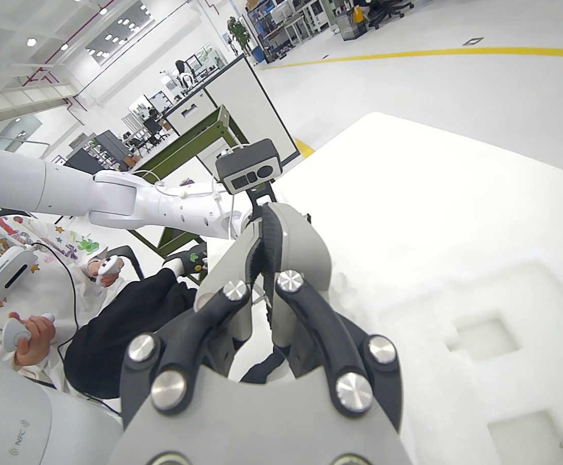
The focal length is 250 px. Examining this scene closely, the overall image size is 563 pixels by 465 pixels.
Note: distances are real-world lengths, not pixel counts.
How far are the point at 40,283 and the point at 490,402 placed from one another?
3.263 ft

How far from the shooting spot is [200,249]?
35.37 inches

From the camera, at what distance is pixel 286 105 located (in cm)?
295.1

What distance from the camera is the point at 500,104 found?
1159 mm

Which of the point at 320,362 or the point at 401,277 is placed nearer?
the point at 320,362

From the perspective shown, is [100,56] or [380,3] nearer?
[380,3]

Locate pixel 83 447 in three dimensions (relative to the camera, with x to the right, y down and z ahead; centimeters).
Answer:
(-27.5, 30.2, 31.4)

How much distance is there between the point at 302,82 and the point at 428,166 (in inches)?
131.85

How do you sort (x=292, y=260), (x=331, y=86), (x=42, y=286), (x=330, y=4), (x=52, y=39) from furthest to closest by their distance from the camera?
(x=52, y=39) > (x=330, y=4) > (x=331, y=86) > (x=42, y=286) > (x=292, y=260)

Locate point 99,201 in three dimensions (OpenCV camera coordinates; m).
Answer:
(-0.336, -0.058, 0.429)

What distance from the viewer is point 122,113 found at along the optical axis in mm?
5144

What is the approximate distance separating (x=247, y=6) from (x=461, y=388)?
254.59 inches

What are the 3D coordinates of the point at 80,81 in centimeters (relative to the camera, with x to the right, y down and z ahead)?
(-437.8, -328.2, 476.8)

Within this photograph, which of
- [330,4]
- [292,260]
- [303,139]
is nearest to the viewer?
[292,260]

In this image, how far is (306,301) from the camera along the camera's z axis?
7.9cm

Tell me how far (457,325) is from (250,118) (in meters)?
1.878

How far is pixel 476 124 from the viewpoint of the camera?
117.7cm

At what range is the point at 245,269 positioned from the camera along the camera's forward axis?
99mm

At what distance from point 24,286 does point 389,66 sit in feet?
8.988

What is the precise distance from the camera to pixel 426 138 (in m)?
0.471

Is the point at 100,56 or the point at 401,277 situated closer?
the point at 401,277

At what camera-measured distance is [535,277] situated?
0.230 metres
